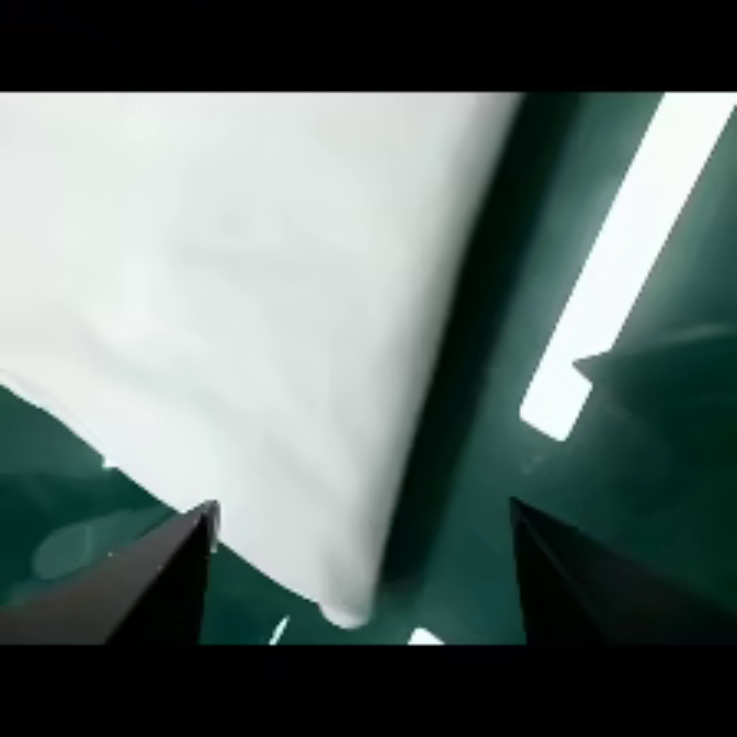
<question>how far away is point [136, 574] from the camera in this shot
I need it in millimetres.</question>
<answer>approx. 127 mm</answer>
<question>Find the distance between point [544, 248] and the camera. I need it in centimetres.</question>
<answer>approx. 17.5 cm</answer>
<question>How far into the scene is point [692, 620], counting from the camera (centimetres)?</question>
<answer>approx. 11.3 cm</answer>
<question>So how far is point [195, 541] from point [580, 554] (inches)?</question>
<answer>approx. 2.9 in</answer>
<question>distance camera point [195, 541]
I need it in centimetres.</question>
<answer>approx. 15.0 cm</answer>
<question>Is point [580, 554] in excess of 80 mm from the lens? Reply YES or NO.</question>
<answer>YES</answer>
